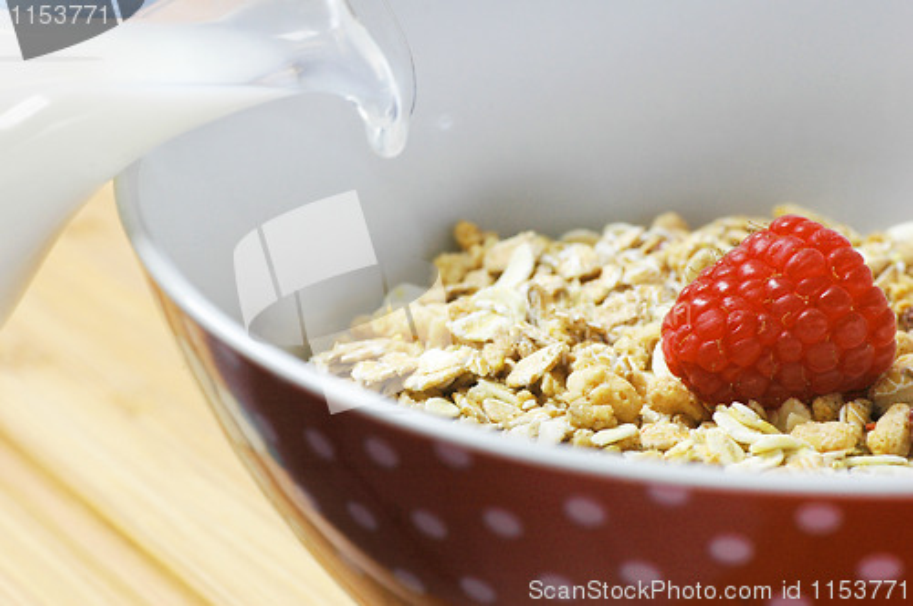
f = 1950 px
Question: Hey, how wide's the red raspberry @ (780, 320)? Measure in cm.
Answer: 2.2

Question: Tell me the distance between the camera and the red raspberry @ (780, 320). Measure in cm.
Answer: 18.9

